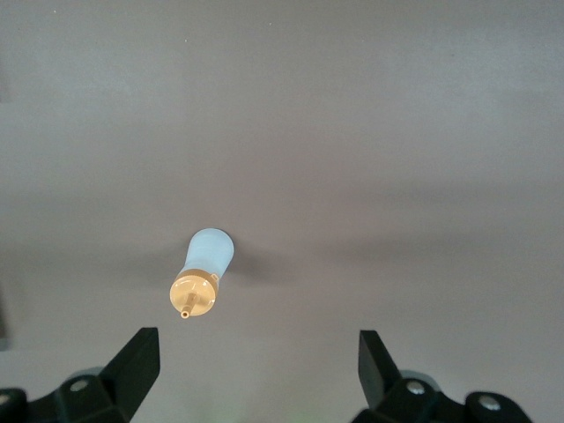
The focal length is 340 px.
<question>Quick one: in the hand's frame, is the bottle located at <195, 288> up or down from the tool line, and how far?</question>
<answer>down by 5.3 cm</answer>
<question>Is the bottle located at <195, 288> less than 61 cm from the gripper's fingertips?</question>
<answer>yep</answer>
